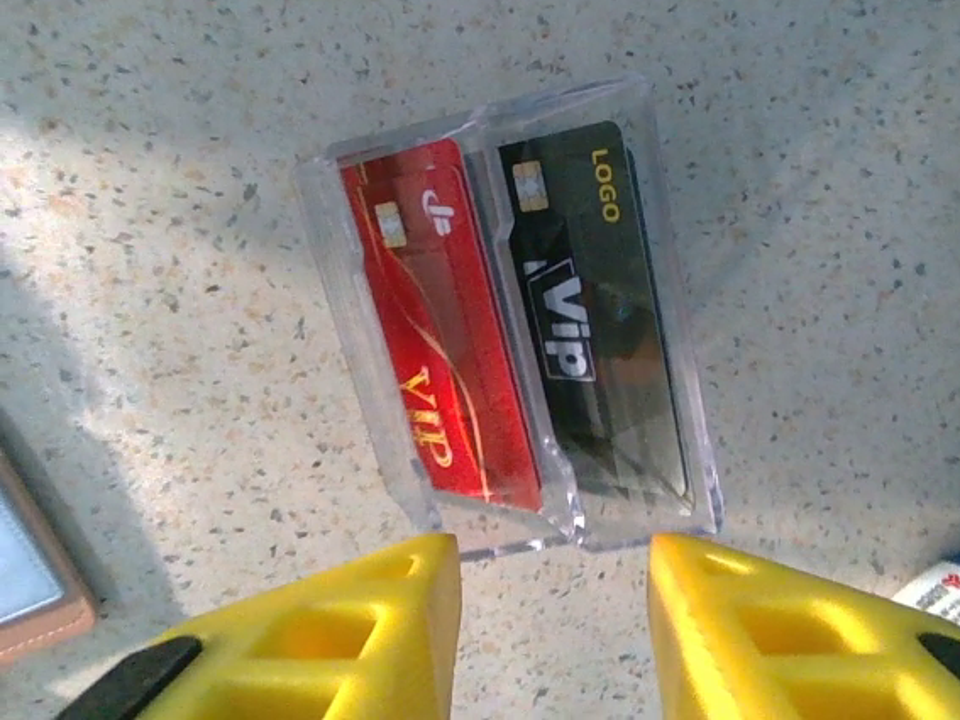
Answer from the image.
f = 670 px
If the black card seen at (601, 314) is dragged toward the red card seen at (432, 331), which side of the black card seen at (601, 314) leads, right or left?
left
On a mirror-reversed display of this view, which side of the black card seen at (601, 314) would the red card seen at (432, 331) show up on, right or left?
right
